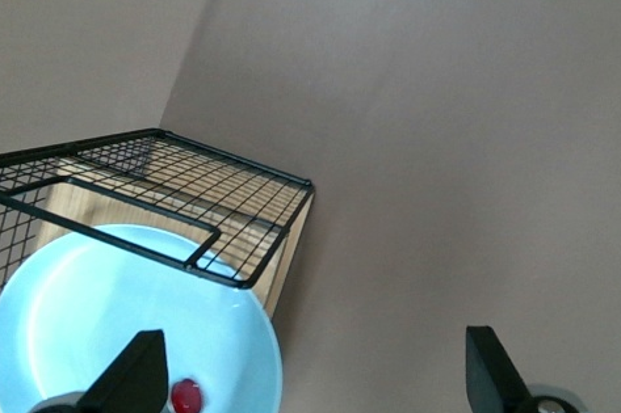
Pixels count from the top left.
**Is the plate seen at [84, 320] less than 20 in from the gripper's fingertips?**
Yes.

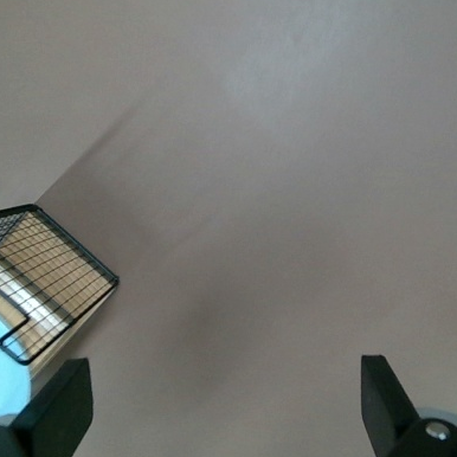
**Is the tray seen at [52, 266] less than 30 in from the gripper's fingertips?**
Yes.

